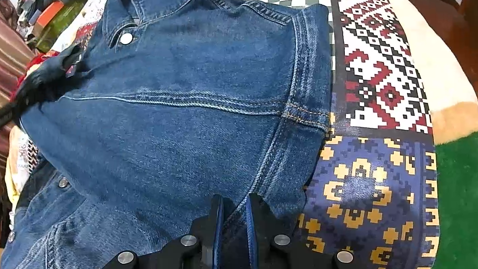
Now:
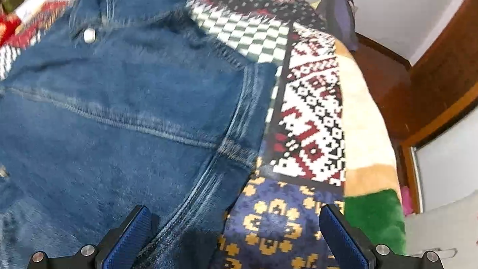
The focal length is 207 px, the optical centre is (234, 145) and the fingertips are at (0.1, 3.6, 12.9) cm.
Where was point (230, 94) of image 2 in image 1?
[285, 51]
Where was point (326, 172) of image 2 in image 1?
[409, 118]
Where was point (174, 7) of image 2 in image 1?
out of view
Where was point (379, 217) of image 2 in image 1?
[473, 168]
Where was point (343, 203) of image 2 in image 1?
[435, 154]
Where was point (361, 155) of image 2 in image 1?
[440, 95]
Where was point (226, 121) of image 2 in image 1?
[286, 81]
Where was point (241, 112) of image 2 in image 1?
[300, 67]
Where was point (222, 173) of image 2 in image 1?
[291, 141]
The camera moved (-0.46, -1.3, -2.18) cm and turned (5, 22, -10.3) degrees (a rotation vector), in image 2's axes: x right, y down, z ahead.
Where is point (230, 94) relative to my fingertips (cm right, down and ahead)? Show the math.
In image 1: (285, 51)
Lens distortion: too large to triangulate
Depth by eye ~ 17.1 cm
Right of the camera = (x - centre x) * depth / focal length = (230 - 234) * 17.1 / 207 = -0.3 cm
Down from the camera = (y - centre y) * depth / focal length = (94 - 145) * 17.1 / 207 = -4.2 cm
From the fingertips = (right, down, depth) - fingertips = (-0.3, -4.2, 17.1) - (0.1, 3.6, 12.9) = (-0.4, -7.8, 4.2) cm
Between the fingers? no
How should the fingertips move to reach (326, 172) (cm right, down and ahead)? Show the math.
In image 1: (409, 118)
Lens distortion: too large to triangulate
Depth by eye ~ 16.6 cm
Right of the camera ~ 7.9 cm
Down from the camera ~ 2.3 cm
From the fingertips = (right, down, depth) - fingertips = (7.9, 2.3, 16.6) - (0.1, 3.6, 12.9) = (7.8, -1.3, 3.7) cm
Between the fingers? no
